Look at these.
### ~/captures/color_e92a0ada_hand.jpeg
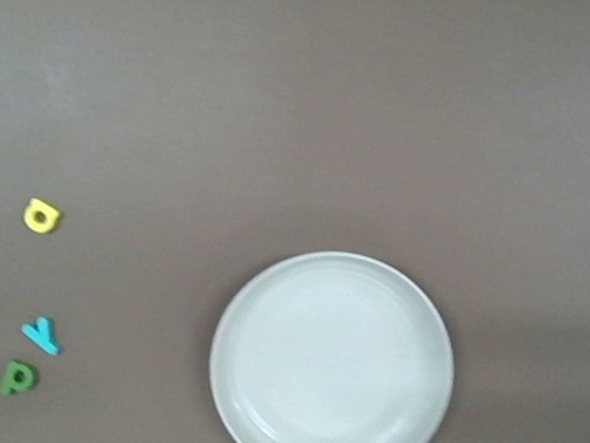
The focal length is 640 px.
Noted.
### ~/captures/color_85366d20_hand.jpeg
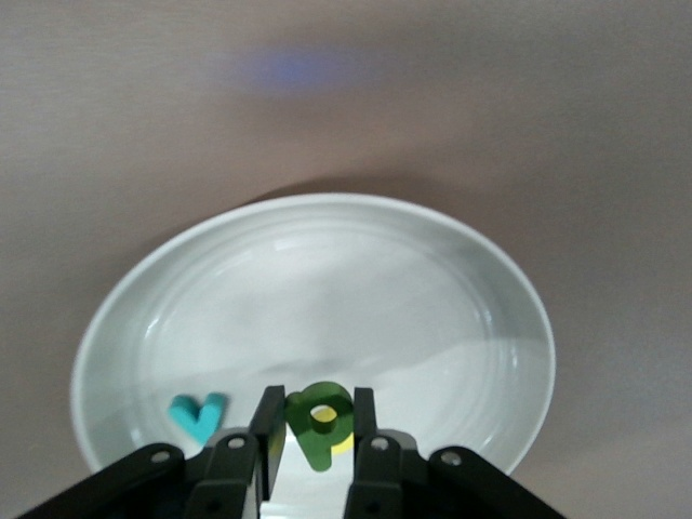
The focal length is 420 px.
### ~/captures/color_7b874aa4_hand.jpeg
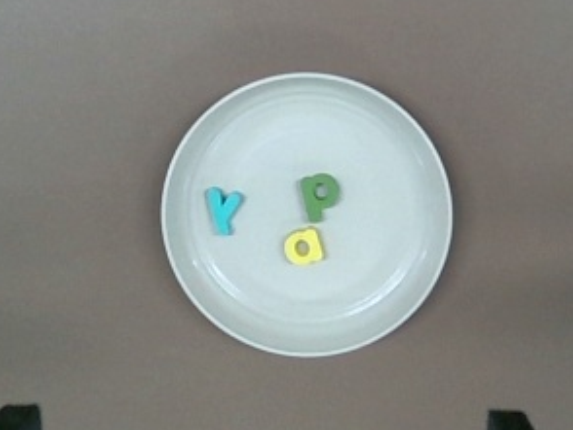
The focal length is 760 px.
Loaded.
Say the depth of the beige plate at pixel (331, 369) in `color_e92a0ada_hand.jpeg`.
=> 536 mm
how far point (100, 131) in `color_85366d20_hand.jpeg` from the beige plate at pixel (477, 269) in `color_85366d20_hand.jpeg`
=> 146 mm
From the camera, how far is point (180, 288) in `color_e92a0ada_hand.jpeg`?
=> 543 mm
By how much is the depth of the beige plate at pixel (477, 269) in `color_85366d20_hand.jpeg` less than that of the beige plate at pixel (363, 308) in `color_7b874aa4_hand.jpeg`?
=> 376 mm
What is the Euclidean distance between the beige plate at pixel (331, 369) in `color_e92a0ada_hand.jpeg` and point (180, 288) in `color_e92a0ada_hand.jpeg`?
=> 145 mm
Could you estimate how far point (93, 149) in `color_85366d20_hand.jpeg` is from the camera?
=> 146 mm
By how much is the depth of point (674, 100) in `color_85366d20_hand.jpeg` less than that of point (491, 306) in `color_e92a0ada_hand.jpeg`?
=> 371 mm
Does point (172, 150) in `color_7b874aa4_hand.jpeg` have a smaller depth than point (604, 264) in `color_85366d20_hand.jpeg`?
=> no
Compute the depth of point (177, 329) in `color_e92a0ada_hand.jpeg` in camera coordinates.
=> 545 mm
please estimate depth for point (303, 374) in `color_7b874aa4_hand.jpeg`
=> 565 mm
